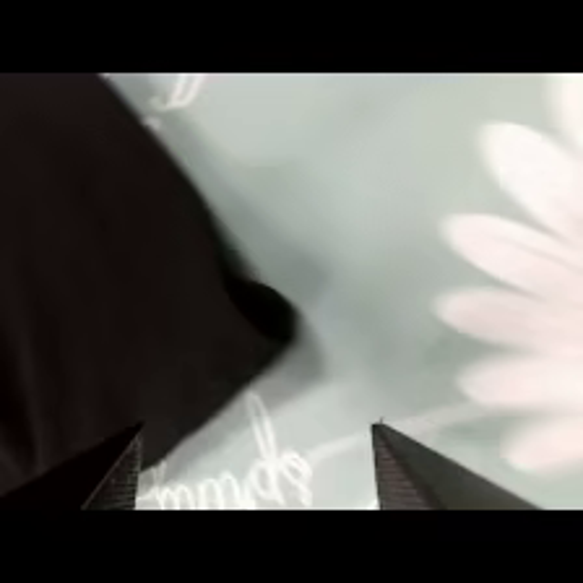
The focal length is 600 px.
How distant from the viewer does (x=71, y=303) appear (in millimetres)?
258

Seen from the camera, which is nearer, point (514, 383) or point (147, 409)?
point (514, 383)

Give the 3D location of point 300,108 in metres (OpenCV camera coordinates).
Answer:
(0.013, -0.061, 0.169)

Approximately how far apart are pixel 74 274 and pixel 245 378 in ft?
0.286

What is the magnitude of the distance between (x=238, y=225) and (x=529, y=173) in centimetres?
9.0

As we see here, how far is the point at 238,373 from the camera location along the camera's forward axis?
22.1cm

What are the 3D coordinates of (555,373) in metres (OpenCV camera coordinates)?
(0.080, 0.013, 0.158)

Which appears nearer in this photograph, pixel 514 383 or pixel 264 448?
pixel 514 383

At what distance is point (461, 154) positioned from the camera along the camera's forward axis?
0.149 metres

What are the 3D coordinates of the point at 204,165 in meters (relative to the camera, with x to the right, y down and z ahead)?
(-0.016, -0.052, 0.195)

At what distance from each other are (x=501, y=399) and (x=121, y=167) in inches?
5.81

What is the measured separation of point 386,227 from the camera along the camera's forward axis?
6.63 inches

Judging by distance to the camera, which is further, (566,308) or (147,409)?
(147,409)

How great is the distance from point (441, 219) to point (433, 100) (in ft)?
0.099

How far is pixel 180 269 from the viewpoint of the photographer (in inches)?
8.51

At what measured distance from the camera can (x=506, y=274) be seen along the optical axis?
6.09 inches

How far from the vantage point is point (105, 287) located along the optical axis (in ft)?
0.793

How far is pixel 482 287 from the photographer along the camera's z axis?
0.524 feet

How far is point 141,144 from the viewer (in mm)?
205

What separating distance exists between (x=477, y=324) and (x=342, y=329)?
1.68 inches

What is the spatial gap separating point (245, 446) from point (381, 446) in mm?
72
